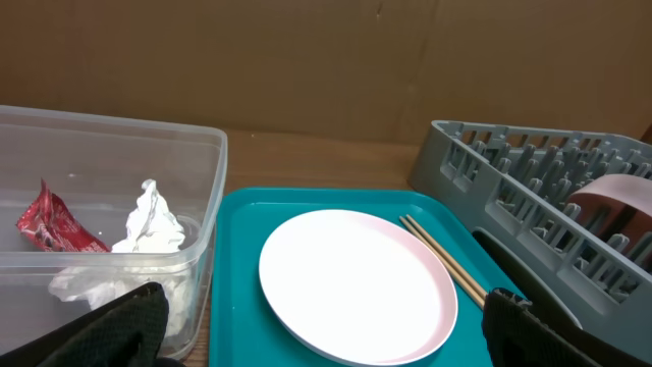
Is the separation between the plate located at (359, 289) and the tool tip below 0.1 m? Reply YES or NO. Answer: NO
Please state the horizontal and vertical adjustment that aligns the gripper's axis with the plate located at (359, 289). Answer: right 0.031 m / down 0.156 m
